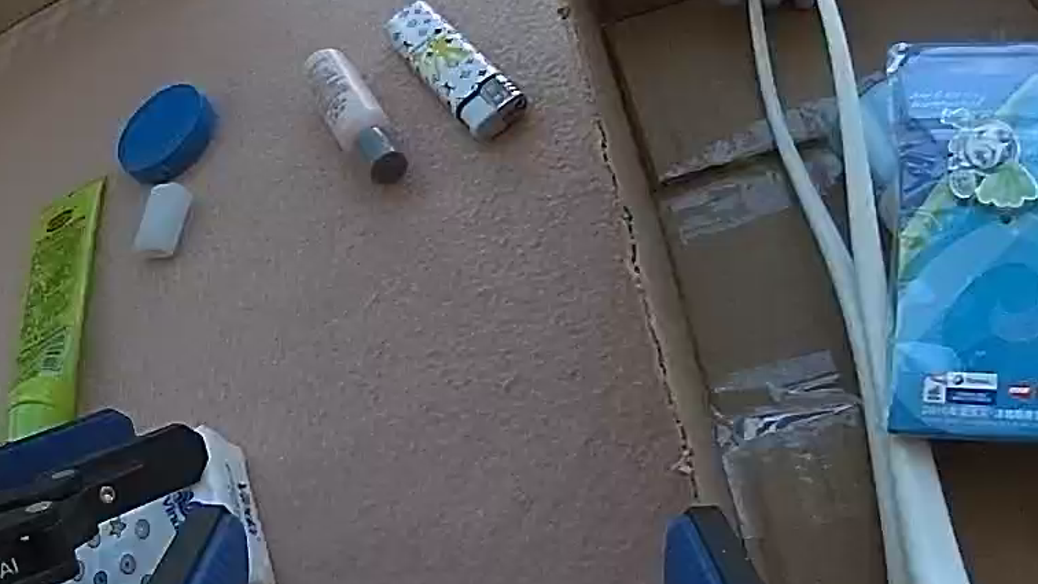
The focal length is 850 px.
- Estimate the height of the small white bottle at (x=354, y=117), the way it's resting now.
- Approximately 2 cm.
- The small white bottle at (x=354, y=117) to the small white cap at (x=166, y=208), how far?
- Approximately 9 cm.
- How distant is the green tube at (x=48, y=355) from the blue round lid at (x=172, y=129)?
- Approximately 12 cm.
